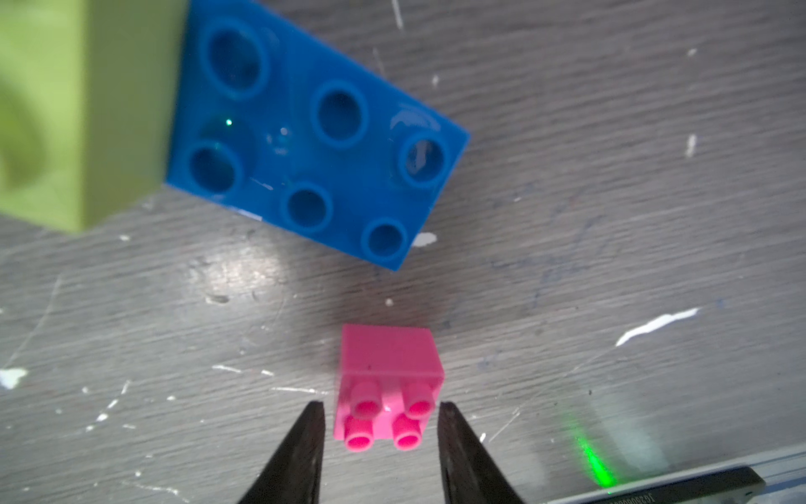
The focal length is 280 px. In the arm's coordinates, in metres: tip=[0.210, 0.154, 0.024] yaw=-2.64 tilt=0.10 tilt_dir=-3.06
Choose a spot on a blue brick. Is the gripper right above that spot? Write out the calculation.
Blue brick: at (314, 148)
Where the gripper would land: (390, 415)
Gap right in the picture ≈ -0.015 m
Gap up in the picture ≈ 0.081 m
Picture right, in the arm's axes = (cos(yaw), sin(yaw)) = (cos(-2.64), sin(-2.64)) = (-0.877, -0.481)
Picture up, in the arm's axes = (-sin(yaw), cos(yaw)) = (0.481, -0.877)
Move = gap right × picture right + gap up × picture up = -0.015 × (-0.877, -0.481) + 0.081 × (0.481, -0.877) = (0.052, -0.064) m
New position = tip + move = (0.210, 0.154) + (0.052, -0.064) = (0.262, 0.090) m
Length of the move = √(0.052² + (-0.064)²) = 0.082 m
Lined up (within 0.02 m)? 0.082 ≥ 0.02, so no
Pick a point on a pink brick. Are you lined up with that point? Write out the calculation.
Pink brick: at (387, 375)
Where the gripper would land: (390, 415)
Gap right in the picture ≈ -0.001 m
Gap up in the picture ≈ 0.020 m
Picture right, in the arm's axes = (cos(yaw), sin(yaw)) = (cos(-2.64), sin(-2.64)) = (-0.877, -0.481)
Picture up, in the arm's axes = (-sin(yaw), cos(yaw)) = (0.481, -0.877)
Move = gap right × picture right + gap up × picture up = -0.001 × (-0.877, -0.481) + 0.020 × (0.481, -0.877) = (0.010, -0.017) m
New position = tip + move = (0.210, 0.154) + (0.010, -0.017) = (0.220, 0.137) m
Length of the move = √(0.010² + (-0.017)²) = 0.01972 m
Lined up (within 0.02 m)? 0.01972 < 0.02, so yes
